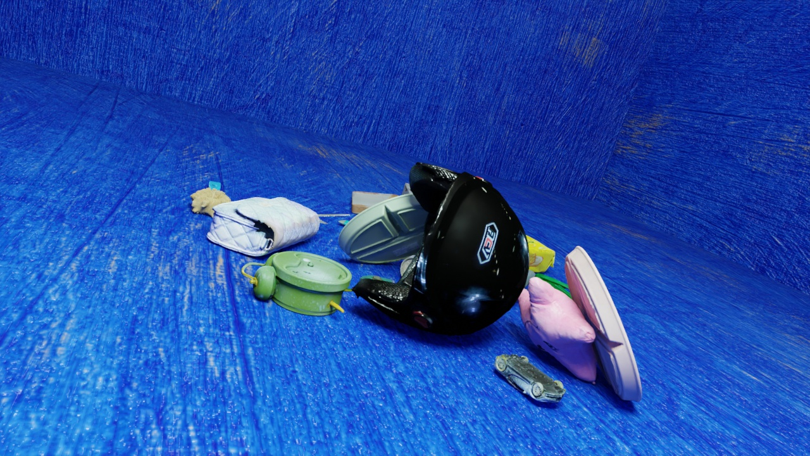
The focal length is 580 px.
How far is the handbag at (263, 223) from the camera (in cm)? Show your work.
Opposite edges: (210, 225), (318, 228)
True size across the view ≈ 19.3 cm
Size in pixels = √((318 - 210)² + (228 - 225)²) = 108 px
Distance from the camera = focal length · true size / size in pixels = 580 · 19.3 / 108 = 103.6 cm
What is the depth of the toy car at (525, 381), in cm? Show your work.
Opposite edges: (497, 356), (560, 400)
True size across the view ≈ 10.2 cm
Size in pixels = √((560 - 497)² + (400 - 356)²) = 77 px
Distance from the camera = focal length · true size / size in pixels = 580 · 10.2 / 77 = 76.8 cm
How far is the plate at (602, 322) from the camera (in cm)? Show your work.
Opposite edges: (572, 250), (635, 401)
True size across the view ≈ 23.5 cm
Size in pixels = √((635 - 572)² + (401 - 250)²) = 164 px
Distance from the camera = focal length · true size / size in pixels = 580 · 23.5 / 164 = 83.1 cm
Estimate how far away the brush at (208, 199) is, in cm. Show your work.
Opposite edges: (192, 211), (223, 191)
True size across the view ≈ 7.6 cm
Size in pixels = √((223 - 192)² + (211 - 191)²) = 37 px
Distance from the camera = focal length · true size / size in pixels = 580 · 7.6 / 37 = 119.1 cm
